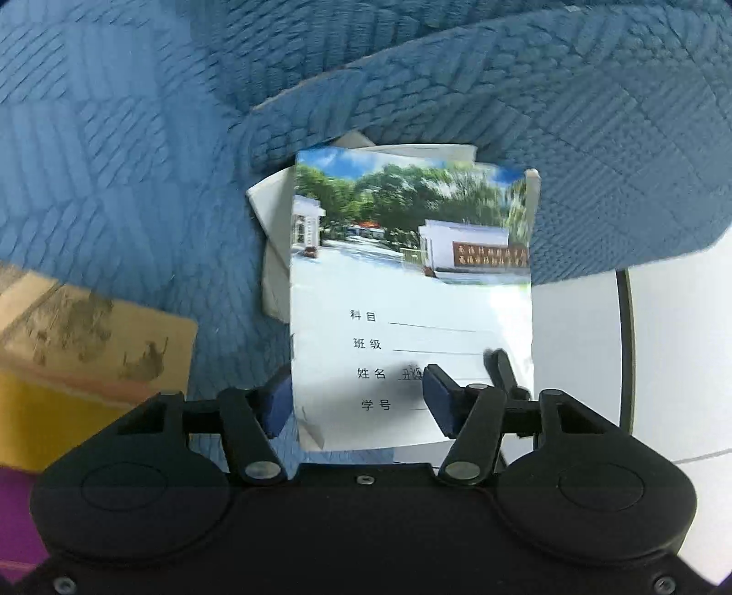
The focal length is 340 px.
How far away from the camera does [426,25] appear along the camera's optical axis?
150mm

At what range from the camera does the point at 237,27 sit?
16.2 cm

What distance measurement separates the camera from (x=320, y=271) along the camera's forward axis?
19.0 cm

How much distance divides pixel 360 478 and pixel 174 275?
0.610ft

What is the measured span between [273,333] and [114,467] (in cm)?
22.9

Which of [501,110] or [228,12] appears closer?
[228,12]

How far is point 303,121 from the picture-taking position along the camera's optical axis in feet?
0.69

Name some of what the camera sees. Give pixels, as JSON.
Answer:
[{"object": "blue quilt", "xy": [503, 91]}, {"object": "notebook", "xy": [412, 297]}]

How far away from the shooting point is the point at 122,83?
150 mm

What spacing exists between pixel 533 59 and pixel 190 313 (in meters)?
0.26

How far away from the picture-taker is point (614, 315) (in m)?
0.46

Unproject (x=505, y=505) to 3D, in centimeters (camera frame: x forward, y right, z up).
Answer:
(5.1, 2.6, -3.6)

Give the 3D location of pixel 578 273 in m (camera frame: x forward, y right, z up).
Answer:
(0.372, 0.274, 0.037)

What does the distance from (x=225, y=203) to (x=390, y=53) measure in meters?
0.15

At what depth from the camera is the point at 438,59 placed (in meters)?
0.16

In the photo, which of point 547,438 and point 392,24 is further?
point 392,24

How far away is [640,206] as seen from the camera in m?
0.26

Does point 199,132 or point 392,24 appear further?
point 199,132
